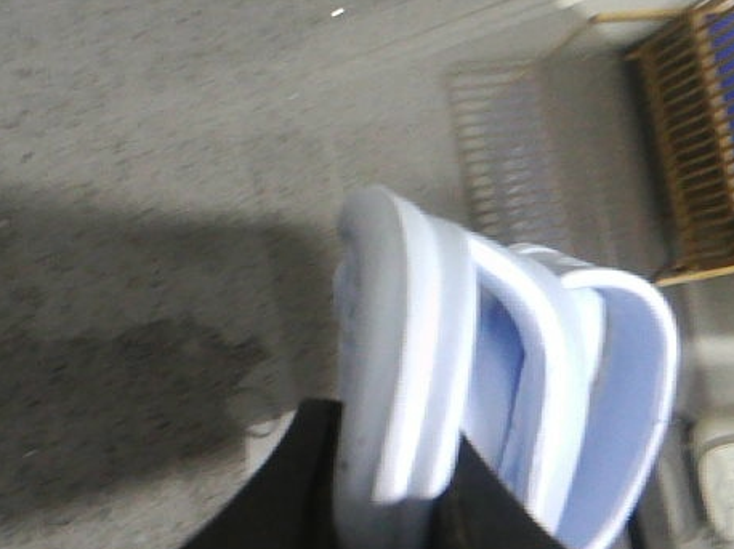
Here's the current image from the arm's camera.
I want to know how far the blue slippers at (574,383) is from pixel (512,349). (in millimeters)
The distance is about 15mm.
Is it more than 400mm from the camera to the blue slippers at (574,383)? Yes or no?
no
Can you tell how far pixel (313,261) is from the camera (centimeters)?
Roughly 43cm.
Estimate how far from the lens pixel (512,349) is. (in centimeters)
Pixel (512,349) sits about 16cm away.
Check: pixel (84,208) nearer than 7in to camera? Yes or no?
no
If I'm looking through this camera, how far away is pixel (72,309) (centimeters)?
I'd estimate 29cm.
